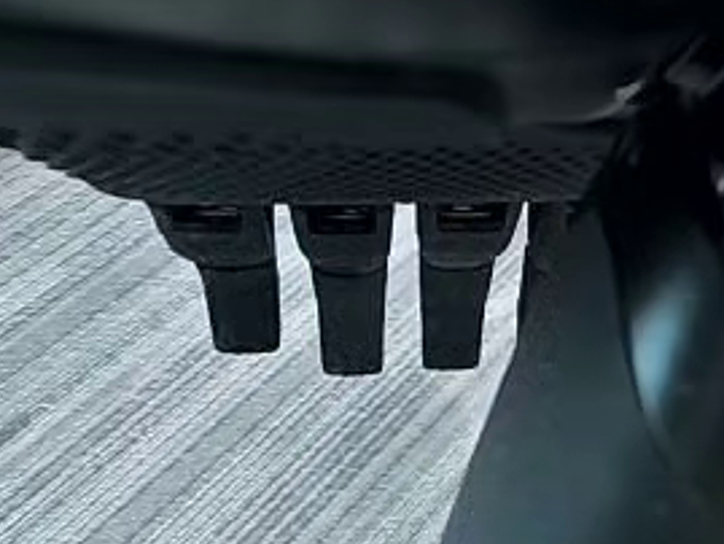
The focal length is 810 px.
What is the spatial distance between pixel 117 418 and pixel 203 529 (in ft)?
0.323

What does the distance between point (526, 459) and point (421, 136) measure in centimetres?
2.9

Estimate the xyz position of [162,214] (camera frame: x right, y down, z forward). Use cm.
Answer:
(-3.2, -0.9, 13.6)

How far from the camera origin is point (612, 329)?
61mm

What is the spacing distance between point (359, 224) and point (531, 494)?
2.80 inches

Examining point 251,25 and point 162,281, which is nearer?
point 251,25

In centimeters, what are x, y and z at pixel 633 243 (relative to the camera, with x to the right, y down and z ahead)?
(2.1, -0.2, 6.1)

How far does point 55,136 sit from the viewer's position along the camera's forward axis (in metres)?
0.076

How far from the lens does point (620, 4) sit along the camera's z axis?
0.172 ft

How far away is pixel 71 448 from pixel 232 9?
572 mm

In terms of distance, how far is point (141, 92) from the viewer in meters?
0.063

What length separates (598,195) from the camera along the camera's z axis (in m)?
0.068

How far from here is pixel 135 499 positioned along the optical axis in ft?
1.866

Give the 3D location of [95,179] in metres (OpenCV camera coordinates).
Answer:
(-0.029, -0.010, 0.094)

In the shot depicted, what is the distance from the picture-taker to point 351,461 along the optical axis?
23.81 inches

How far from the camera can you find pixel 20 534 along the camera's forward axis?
552mm

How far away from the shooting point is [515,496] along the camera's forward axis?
0.224 ft

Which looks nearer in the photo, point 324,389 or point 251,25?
point 251,25

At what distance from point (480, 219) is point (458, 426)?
52.2 centimetres
